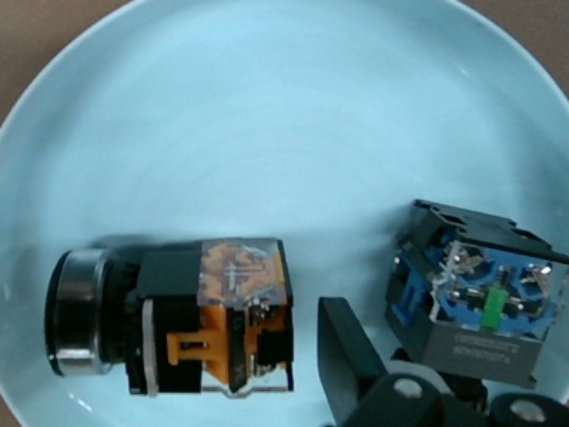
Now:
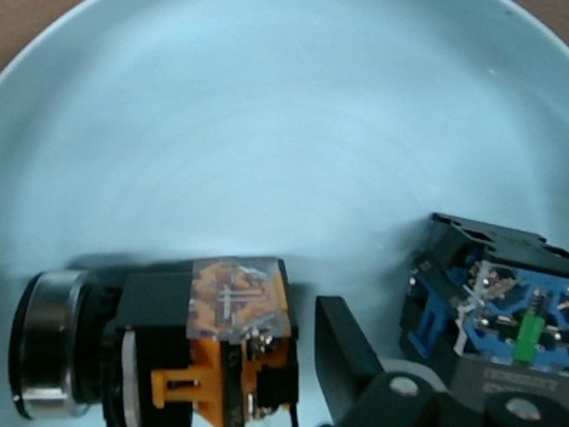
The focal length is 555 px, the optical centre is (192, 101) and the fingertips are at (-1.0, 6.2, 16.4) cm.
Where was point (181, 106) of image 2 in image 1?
[192, 105]
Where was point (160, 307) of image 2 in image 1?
[173, 280]
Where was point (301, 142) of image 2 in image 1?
[298, 136]
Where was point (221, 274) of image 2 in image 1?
[227, 253]
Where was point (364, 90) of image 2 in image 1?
[354, 91]
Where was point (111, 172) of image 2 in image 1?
[130, 162]
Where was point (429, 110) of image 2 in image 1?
[412, 108]
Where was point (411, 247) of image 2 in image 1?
[395, 230]
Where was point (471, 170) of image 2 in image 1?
[449, 161]
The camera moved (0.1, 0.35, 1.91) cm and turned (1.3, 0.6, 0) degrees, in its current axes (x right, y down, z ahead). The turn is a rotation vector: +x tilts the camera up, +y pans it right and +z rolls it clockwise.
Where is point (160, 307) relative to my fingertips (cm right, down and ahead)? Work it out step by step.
In image 1: (173, 280)
Lens distortion: small
With the camera's turn undone = (173, 280) rotated by (-1.3, -0.6, 0) degrees = (167, 294)
Disparity in y = 294 − 307 = -13 px
Pixels from centre = 294 − 101 = 193 px
Depth = (focal length × move down − pixels from centre × move ahead) / disparity = (555 × 0.35 − 193 × 1.91) / (-13) = (194.25 − 368.63) / (-13) = -174.38 / (-13) = 13.4 cm
Right of the camera = (x − centre x) × depth / focal length = (160 − 192) × 13.4 / 555 = -0.8 cm
Down from the camera = (y − centre y) × depth / focal length = (307 − 101) × 13.4 / 555 = 5.0 cm
From the fingertips = (right, down, depth) − fingertips = (-0.8, 5.0, 13.4) − (-1.0, 6.2, 16.4) = (0.2, -1.2, -3.0) cm
Is that point where the fingertips would close? maybe
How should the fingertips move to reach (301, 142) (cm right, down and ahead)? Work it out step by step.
In image 1: (298, 136)
Lens distortion: small
With the camera's turn undone = (298, 136) rotated by (-1.3, -0.6, 0) degrees = (292, 149)
Disparity in x = 292 − 301 = -9 px, too small to triangulate
Depth by eye ≈ 14.8 cm
Right of the camera = (x − centre x) × depth / focal length = (301 − 192) × 14.8 / 555 = 2.9 cm
Down from the camera = (y − centre y) × depth / focal length = (142 − 101) × 14.8 / 555 = 1.1 cm
From the fingertips = (right, down, depth) − fingertips = (2.9, 1.1, 14.8) − (-1.0, 6.2, 16.4) = (3.9, -5.1, -1.6) cm
Is that point where the fingertips would close? no
